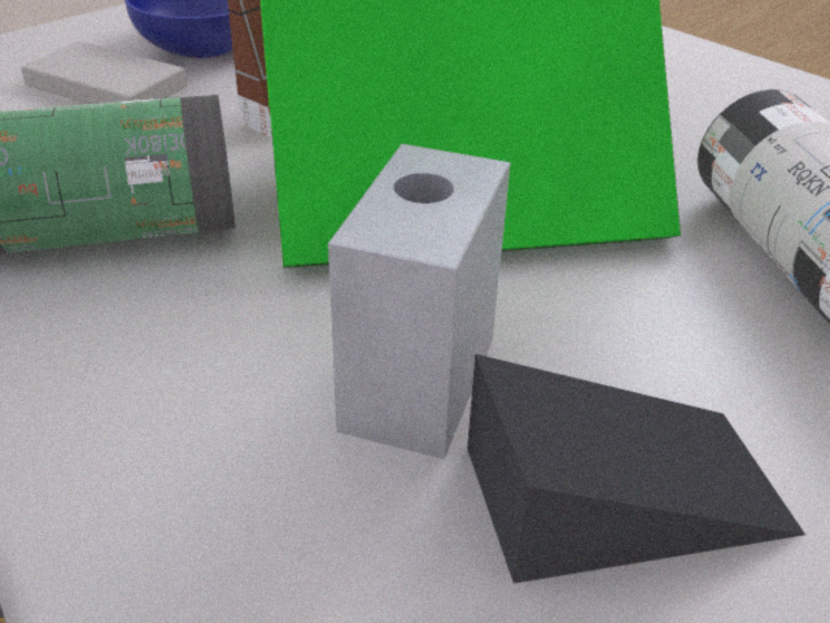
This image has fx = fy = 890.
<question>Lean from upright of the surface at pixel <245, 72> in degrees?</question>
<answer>0</answer>
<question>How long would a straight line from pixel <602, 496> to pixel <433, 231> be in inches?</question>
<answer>3.3</answer>
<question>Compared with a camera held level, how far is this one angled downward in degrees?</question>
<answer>38</answer>
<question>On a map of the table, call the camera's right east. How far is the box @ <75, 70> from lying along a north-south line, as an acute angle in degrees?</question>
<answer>63</answer>
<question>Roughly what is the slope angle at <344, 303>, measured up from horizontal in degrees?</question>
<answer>90</answer>
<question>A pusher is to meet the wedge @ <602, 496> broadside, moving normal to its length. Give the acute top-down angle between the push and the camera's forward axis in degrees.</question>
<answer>12</answer>
